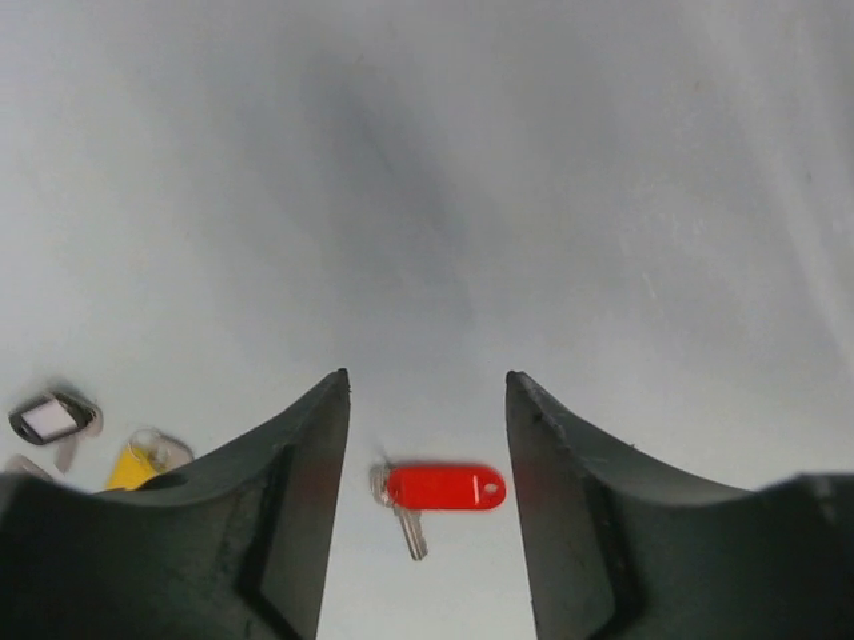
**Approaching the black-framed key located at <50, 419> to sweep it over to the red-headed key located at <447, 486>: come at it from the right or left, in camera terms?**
Left

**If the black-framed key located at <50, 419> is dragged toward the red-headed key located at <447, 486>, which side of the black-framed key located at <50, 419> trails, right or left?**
Left

